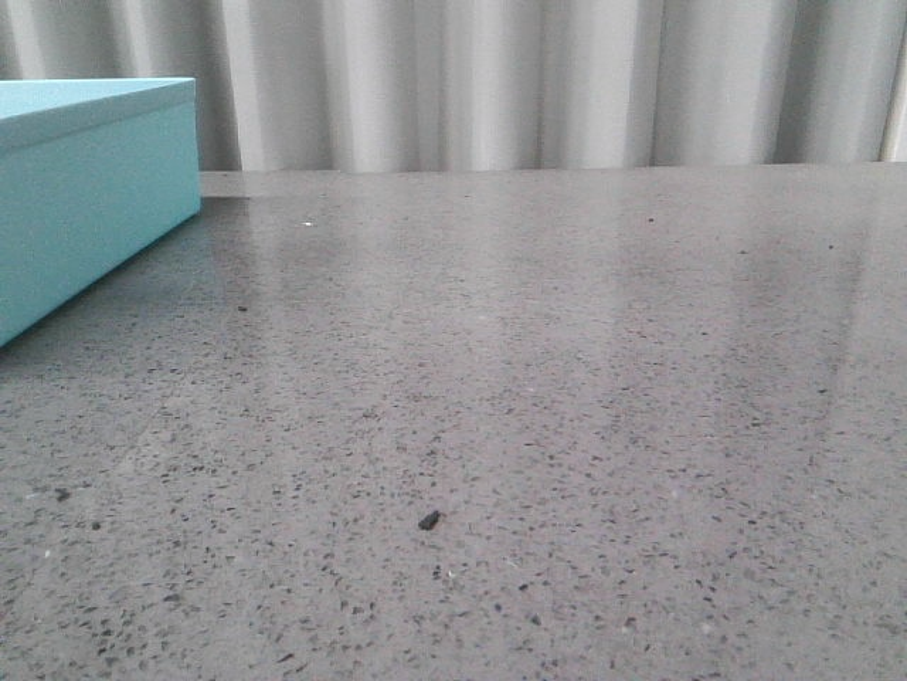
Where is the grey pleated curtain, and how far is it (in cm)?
(281, 84), 71.7 cm
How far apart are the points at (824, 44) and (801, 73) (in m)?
0.038
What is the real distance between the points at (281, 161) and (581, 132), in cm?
31.7
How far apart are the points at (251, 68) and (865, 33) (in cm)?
59.9
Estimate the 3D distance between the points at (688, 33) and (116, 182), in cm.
58.8
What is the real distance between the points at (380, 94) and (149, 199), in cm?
29.6
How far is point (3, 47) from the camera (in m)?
0.765
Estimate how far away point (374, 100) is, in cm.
69.5
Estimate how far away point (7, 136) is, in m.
0.319
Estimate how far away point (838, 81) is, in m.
0.706
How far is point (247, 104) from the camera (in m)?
0.706
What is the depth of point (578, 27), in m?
0.710
